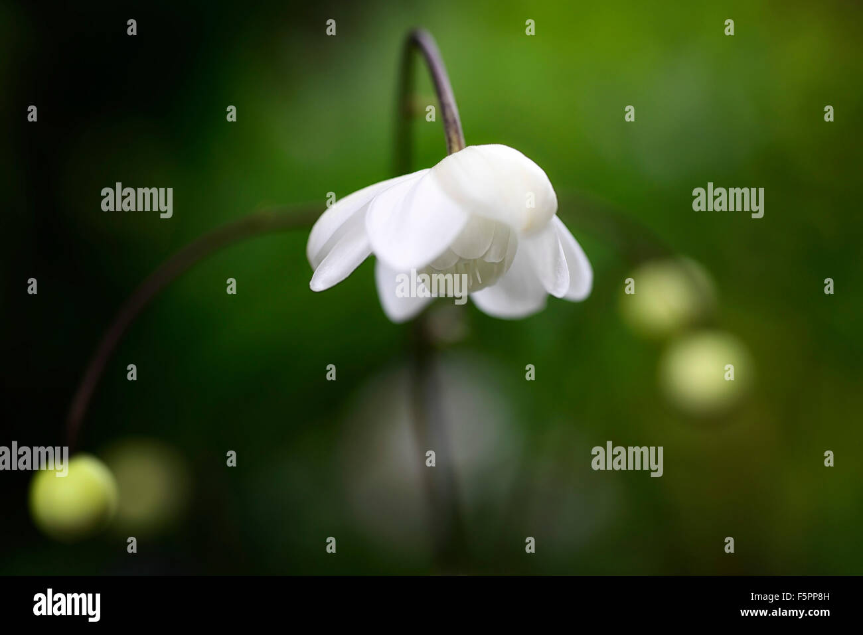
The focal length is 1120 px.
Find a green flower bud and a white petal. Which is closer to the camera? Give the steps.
Green flower bud: pixel (74, 499), depth ≈ 16.0 cm
White petal: pixel (499, 186), depth ≈ 13.0 cm
Comparison: 13.0 < 16.0
Closer: white petal
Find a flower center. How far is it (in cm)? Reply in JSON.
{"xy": [478, 255], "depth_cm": 14.2}
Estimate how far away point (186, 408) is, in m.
0.220
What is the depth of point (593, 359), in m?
0.227
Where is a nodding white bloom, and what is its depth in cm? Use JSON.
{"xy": [457, 235], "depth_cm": 13.4}
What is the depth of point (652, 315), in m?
0.192
